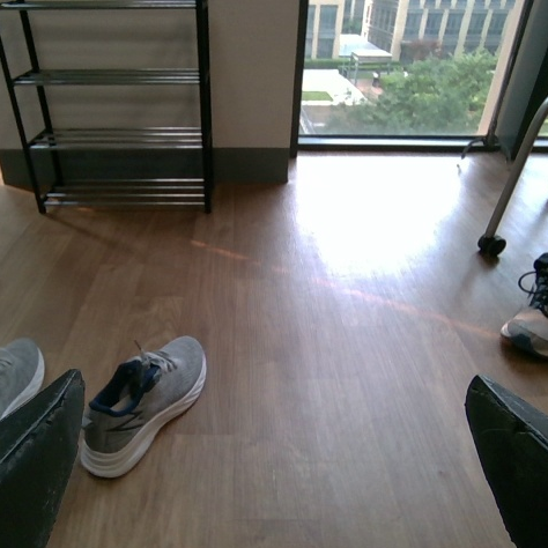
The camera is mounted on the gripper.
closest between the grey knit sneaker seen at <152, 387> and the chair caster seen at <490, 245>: The grey knit sneaker.
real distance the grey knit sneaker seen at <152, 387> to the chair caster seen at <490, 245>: 0.909 meters.
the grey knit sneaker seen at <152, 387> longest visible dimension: 0.263 meters.
